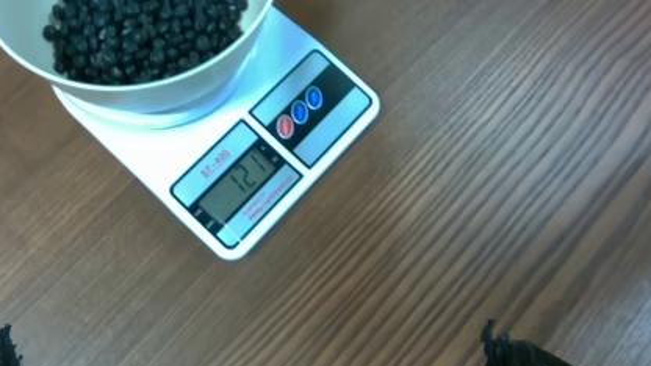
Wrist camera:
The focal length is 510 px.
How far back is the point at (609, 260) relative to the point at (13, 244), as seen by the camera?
5.2 cm
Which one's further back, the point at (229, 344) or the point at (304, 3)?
the point at (304, 3)
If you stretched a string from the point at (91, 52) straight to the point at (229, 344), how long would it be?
19.9 cm
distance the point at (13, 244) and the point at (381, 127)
25.9 cm
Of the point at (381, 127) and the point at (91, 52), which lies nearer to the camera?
the point at (91, 52)
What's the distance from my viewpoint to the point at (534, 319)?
33.9 cm
